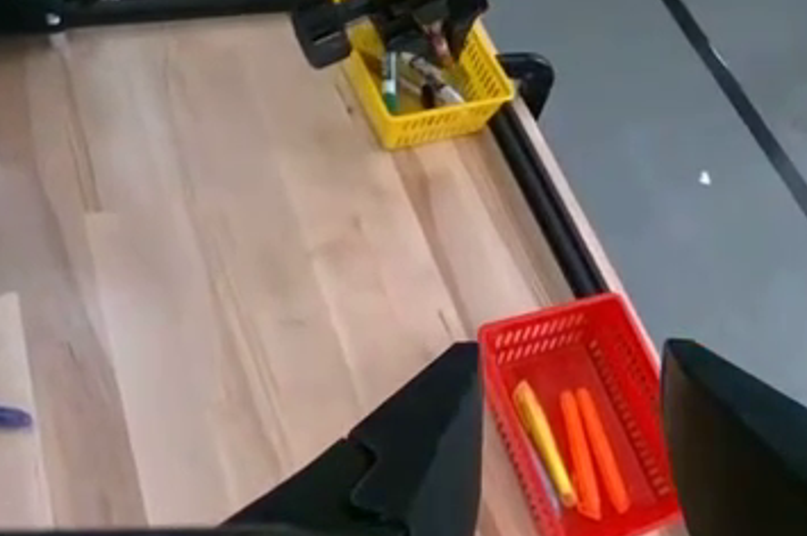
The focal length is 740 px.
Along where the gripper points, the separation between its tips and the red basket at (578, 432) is 32.8 cm.
